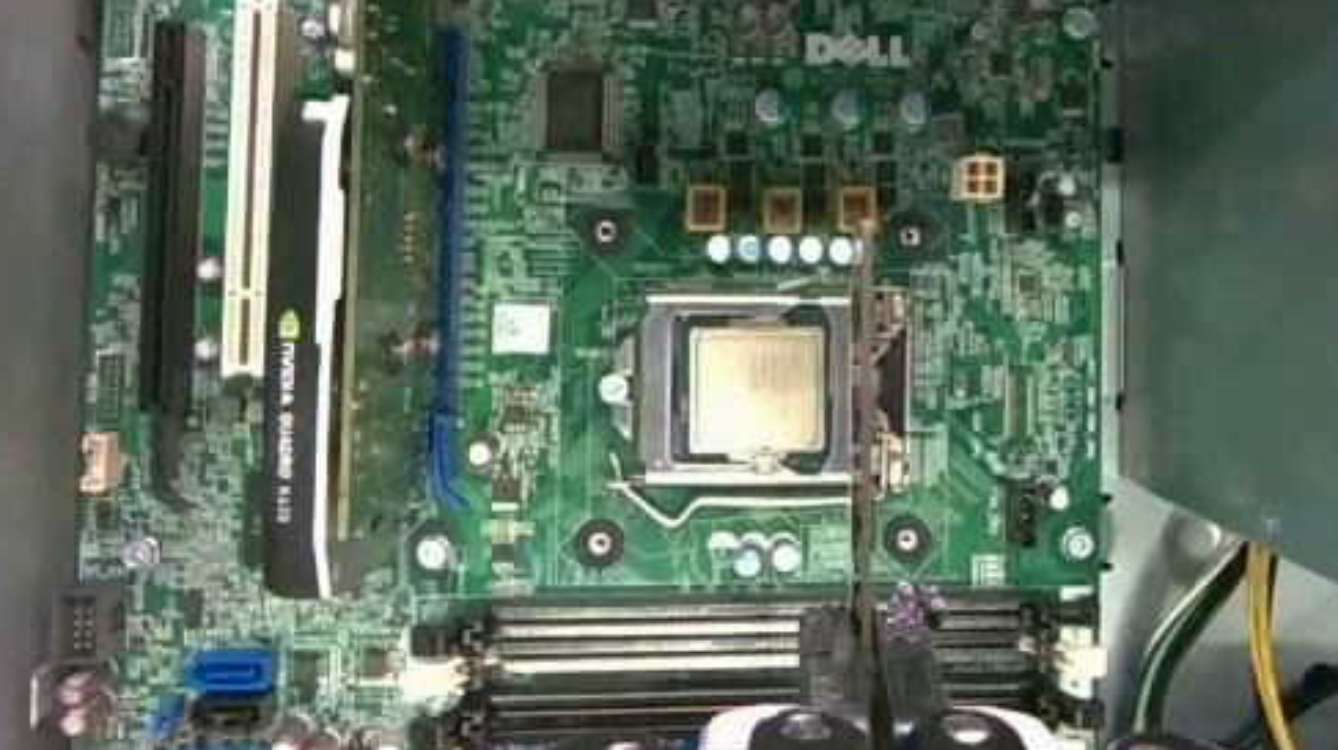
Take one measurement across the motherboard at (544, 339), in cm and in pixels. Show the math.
True span ≈ 24.2 cm
Edge pixels: (91, 310), (1098, 375)
Span in pixels = √((1098 - 91)² + (375 - 310)²) = 1009 px
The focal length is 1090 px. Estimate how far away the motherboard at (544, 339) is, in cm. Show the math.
Distance = focal length × true span / span in pixels = 1090 × 24.2 / 1009 = 26.1 cm
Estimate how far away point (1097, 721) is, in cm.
25.4
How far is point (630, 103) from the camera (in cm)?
26.7
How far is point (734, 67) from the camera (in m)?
0.270
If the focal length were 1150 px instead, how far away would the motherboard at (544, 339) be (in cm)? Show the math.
Distance = focal length × true span / span in pixels = 1150 × 24.2 / 1009 = 27.6 cm
